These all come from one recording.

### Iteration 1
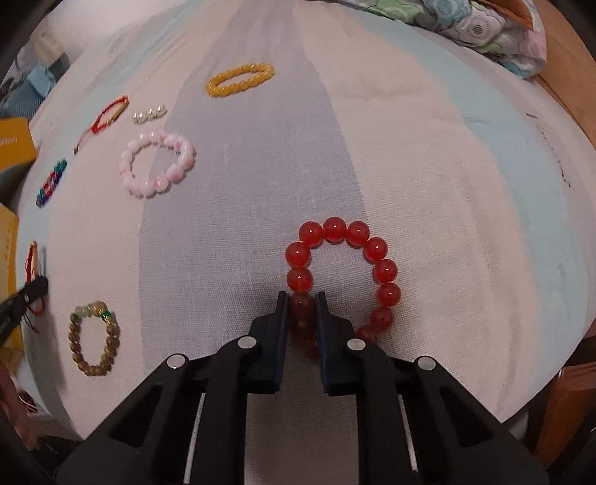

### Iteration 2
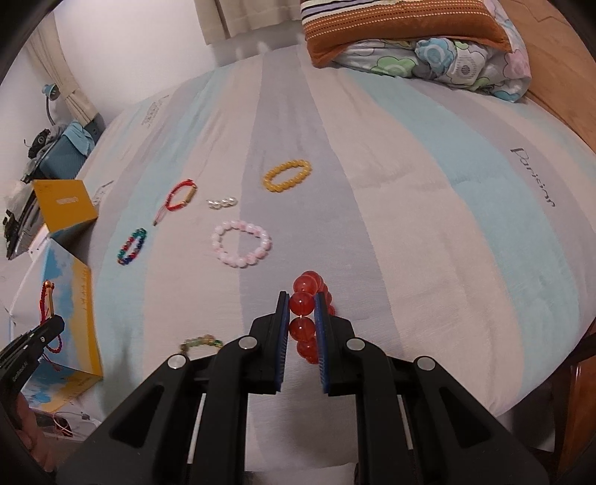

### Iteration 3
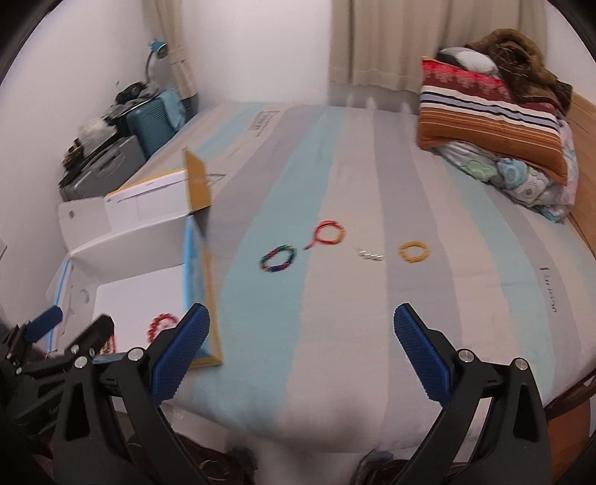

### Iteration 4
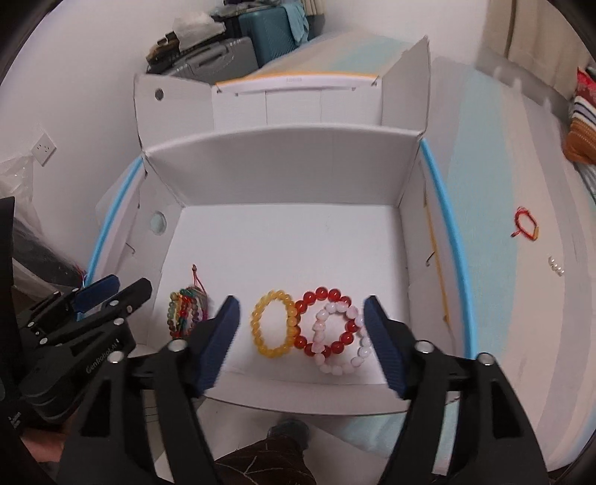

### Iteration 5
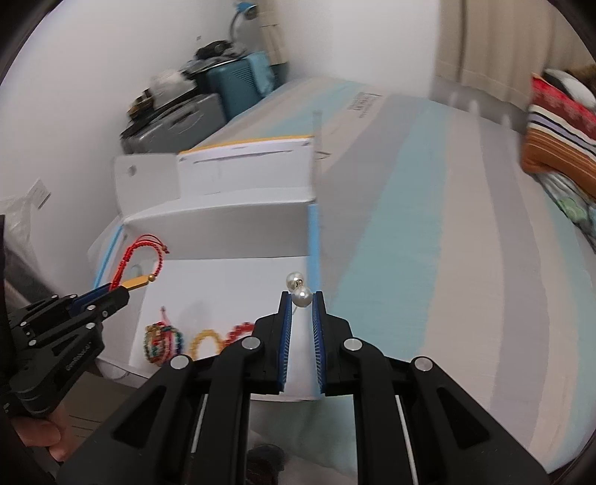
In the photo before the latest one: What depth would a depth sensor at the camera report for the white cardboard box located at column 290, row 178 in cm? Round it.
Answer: 27 cm
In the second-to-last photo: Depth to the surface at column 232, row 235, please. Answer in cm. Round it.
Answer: 30 cm
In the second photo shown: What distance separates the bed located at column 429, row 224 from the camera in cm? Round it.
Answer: 24 cm
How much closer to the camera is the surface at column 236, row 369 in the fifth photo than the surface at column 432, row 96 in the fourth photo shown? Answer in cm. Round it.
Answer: 11 cm
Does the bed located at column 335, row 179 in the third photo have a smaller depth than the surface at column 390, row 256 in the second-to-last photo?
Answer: no
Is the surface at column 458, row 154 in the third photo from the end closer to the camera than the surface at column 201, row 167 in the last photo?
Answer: no
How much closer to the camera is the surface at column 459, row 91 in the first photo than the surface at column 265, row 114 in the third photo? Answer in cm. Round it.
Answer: 83 cm
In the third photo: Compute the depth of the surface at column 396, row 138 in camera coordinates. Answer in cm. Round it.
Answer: 85 cm
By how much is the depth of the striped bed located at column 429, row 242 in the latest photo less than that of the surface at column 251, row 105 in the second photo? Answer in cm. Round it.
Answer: 15 cm
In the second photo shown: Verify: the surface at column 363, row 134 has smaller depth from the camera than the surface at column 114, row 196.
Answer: yes
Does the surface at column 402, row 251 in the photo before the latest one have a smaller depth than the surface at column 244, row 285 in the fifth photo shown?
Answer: yes
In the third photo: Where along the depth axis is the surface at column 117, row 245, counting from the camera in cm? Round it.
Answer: 35 cm
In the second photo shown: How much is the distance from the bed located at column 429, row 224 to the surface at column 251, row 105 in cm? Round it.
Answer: 54 cm
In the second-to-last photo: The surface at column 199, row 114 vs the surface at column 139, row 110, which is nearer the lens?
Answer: the surface at column 139, row 110
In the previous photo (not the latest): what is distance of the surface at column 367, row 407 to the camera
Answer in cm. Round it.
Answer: 11 cm
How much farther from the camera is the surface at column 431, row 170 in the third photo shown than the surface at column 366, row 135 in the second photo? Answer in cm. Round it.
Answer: 35 cm
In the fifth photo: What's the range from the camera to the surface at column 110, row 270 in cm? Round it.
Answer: 27 cm
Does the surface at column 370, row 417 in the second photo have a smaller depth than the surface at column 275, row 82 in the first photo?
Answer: yes
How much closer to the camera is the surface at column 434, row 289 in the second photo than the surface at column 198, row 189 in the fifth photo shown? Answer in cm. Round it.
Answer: 32 cm
